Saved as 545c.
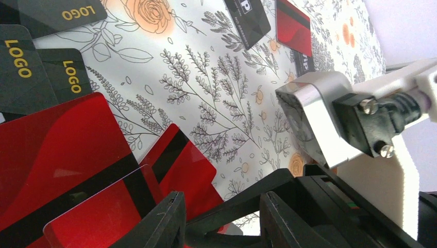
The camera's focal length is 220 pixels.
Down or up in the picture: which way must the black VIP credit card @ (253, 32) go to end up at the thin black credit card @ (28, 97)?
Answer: down
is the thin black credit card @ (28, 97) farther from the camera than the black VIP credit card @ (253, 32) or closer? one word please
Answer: closer
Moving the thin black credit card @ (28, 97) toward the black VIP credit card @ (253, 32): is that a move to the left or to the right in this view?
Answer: right
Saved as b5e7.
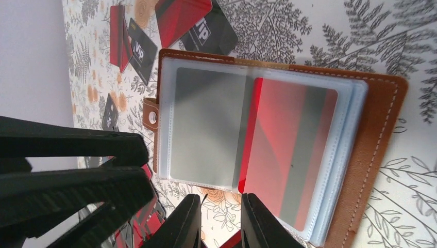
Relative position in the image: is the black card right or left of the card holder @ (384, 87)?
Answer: left
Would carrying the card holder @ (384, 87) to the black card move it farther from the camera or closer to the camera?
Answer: farther
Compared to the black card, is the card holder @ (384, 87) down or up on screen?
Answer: down
